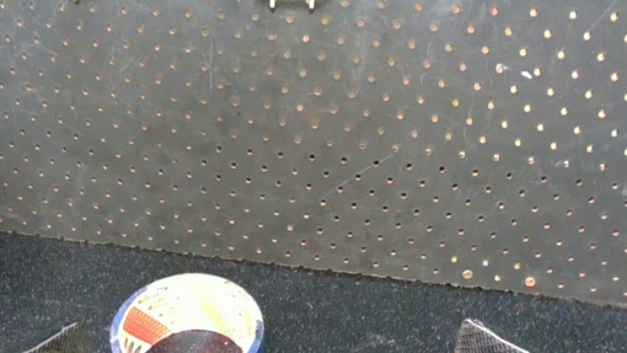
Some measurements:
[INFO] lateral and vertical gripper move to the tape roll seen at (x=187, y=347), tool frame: left by 6.2 cm and down by 15.0 cm
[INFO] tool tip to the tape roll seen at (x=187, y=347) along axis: 12.8 cm
